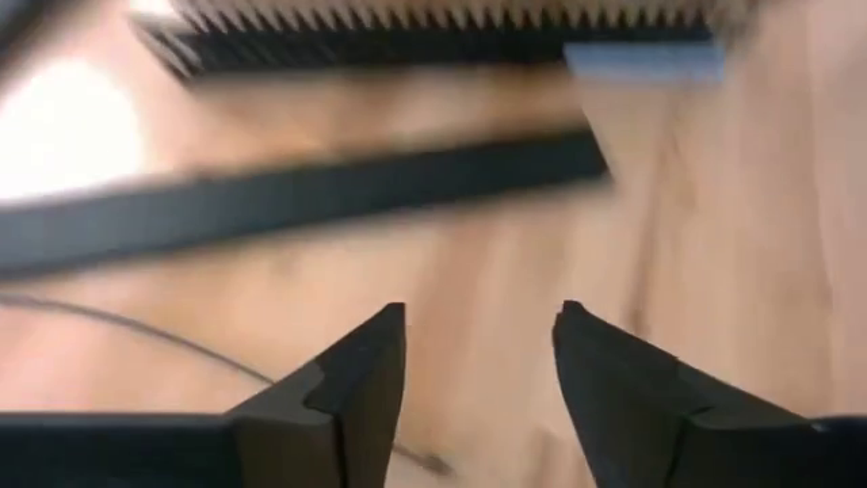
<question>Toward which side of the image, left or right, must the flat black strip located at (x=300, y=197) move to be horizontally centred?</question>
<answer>right</answer>
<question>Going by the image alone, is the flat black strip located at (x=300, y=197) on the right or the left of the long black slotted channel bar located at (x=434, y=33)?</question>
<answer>left</answer>
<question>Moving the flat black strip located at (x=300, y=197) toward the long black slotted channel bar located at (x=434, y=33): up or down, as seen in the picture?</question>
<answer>up</answer>
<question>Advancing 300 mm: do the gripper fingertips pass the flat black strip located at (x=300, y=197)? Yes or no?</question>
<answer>yes</answer>
